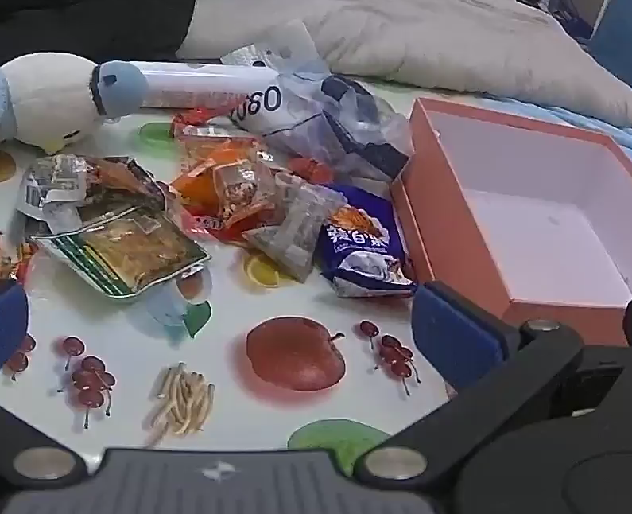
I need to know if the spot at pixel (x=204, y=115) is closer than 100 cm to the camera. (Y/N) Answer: Y
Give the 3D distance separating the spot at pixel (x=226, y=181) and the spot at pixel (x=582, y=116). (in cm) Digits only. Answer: 78.0
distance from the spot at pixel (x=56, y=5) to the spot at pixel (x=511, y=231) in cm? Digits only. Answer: 68.2
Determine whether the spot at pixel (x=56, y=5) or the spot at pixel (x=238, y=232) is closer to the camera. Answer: spot at pixel (x=238, y=232)
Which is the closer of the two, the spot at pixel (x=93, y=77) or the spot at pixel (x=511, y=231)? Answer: spot at pixel (x=93, y=77)
